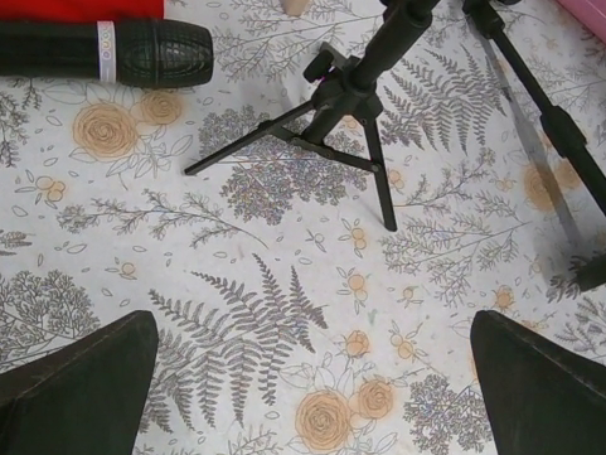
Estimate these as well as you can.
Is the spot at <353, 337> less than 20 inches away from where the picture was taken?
Yes.
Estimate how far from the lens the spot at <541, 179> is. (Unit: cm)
The spot at <541, 179> sits about 48.4 centimeters away.
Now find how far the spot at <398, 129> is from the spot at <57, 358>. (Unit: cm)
Somewhere around 37.6 centimeters.
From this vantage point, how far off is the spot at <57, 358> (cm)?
That's 10.5 centimeters.
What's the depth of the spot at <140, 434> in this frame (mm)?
The depth is 314 millimeters.
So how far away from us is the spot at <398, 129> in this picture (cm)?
About 44.3 centimeters.
